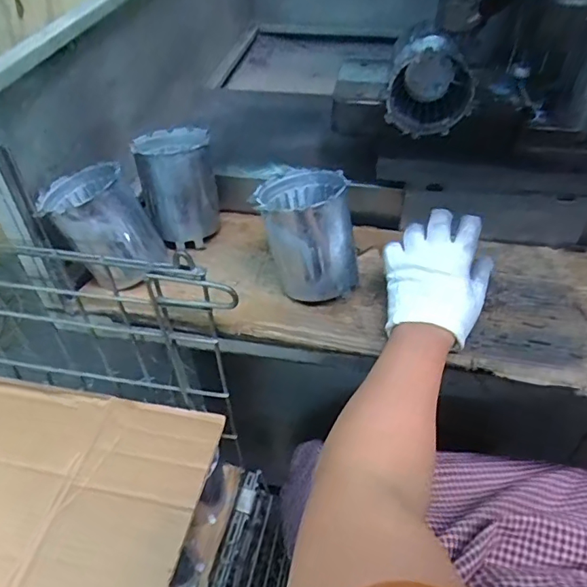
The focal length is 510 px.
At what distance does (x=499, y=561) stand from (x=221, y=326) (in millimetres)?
356

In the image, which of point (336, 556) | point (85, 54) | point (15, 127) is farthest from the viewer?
point (85, 54)

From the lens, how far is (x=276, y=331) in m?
0.528

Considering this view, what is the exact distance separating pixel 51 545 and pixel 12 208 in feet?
1.135

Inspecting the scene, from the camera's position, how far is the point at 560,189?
54.9cm

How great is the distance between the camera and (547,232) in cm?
59.5

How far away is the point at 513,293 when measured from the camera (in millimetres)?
556

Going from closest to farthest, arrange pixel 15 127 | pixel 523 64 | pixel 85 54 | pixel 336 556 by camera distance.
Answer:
pixel 336 556 → pixel 15 127 → pixel 523 64 → pixel 85 54

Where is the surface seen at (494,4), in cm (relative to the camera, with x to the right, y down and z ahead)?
(17.0, -24.5, 42.9)

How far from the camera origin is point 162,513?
54.3cm

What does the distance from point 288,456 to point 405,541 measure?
2.371 ft

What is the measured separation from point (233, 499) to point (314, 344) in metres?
0.304

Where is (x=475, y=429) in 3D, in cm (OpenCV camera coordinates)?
(29.2, 21.8, 81.2)

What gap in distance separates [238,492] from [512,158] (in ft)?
1.849

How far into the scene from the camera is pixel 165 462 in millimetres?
586

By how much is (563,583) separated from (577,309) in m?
0.260

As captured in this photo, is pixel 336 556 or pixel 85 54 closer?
pixel 336 556

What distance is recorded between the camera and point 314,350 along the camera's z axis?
1.758 ft

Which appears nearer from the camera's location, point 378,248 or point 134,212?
point 134,212

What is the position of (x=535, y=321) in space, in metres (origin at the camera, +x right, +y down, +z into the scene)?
(0.249, 0.029, 0.522)

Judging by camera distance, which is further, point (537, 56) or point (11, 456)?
point (11, 456)

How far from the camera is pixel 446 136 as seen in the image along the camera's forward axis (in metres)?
0.575

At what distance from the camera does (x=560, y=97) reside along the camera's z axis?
0.567 m
